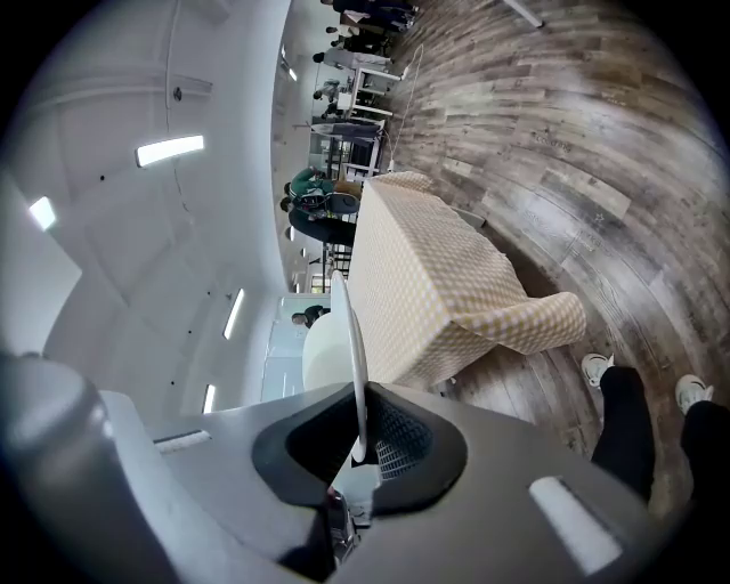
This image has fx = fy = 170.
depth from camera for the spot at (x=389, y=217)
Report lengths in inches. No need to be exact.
16 inches, roughly.
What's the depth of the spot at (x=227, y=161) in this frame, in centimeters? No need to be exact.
That's 232 centimeters.
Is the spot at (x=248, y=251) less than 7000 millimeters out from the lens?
yes
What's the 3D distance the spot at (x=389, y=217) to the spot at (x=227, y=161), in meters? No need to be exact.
I get 4.14 meters.
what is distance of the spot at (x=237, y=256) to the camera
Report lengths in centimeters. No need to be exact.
Looks like 387 centimeters.
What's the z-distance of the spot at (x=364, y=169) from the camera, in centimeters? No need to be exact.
The camera is 285 centimeters from the spot at (x=364, y=169).
